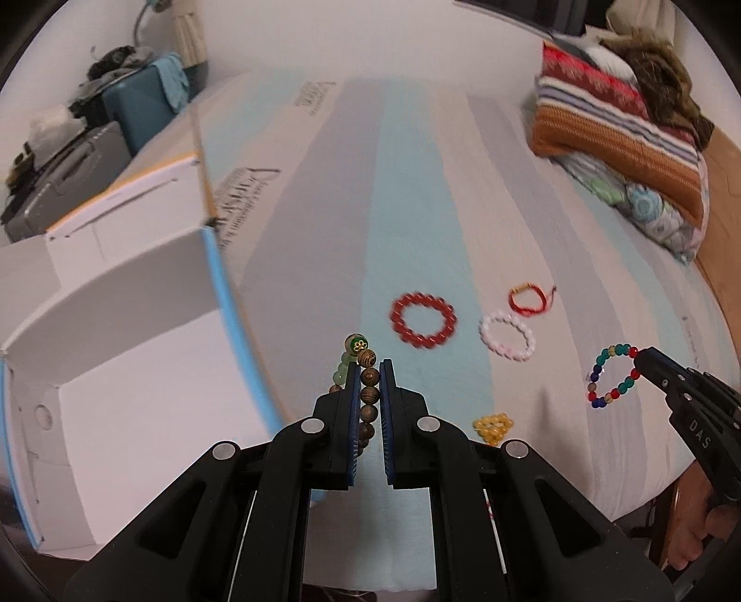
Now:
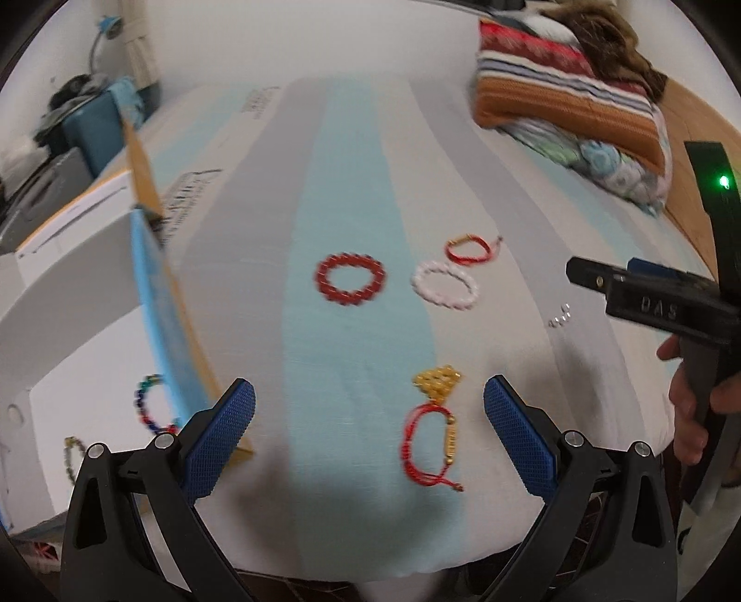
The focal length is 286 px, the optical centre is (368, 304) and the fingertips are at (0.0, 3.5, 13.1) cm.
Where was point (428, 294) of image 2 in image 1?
[493, 344]
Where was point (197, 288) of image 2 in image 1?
[262, 309]
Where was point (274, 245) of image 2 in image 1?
[345, 271]
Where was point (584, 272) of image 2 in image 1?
[653, 369]
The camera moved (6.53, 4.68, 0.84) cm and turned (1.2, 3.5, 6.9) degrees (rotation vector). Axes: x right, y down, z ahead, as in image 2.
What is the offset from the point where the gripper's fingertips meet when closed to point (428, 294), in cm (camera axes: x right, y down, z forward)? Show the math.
Match in image 1: (493, 344)
Lens distortion: too large to triangulate
Depth by eye: about 30.1 cm
Right of the camera = (x - centre x) * depth / focal length = (428 - 368) * 30.1 / 286 = 6.3 cm
Down from the camera = (y - centre y) * depth / focal length = (294 - 304) * 30.1 / 286 = -1.1 cm
From the fingertips = (right, down, depth) - fingertips = (6.3, -1.1, 30.1) - (0.0, 3.5, 13.1) = (6.3, -4.6, 17.0) cm
If I closed now, would that point be between the fingertips? no
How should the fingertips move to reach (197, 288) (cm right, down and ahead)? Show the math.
Match in image 1: (262, 309)
Lens distortion: too large to triangulate
Depth by eye: about 29.1 cm
Right of the camera: about -20.1 cm
Down from the camera: about -1.9 cm
From the fingertips = (right, down, depth) - fingertips = (-20.1, -1.9, 29.1) - (0.0, 3.5, 13.1) = (-20.1, -5.4, 16.0) cm
If I closed now, would that point be between the fingertips? no
